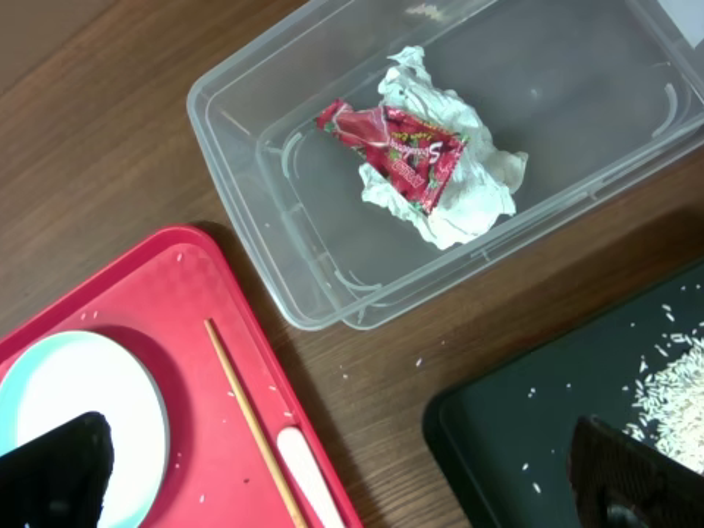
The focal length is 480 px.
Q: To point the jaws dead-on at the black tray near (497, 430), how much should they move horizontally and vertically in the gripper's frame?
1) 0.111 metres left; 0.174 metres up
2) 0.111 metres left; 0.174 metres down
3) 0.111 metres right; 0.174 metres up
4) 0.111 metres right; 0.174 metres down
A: 4)
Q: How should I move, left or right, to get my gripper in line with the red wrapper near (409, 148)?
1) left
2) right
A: 2)
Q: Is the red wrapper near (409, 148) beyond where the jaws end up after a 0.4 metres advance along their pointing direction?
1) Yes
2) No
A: 2)
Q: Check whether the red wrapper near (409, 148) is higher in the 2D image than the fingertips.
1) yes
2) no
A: 1)
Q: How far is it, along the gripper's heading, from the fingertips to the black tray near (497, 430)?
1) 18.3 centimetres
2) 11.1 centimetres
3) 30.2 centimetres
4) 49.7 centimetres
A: 1)
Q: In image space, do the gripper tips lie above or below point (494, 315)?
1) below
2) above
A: 1)
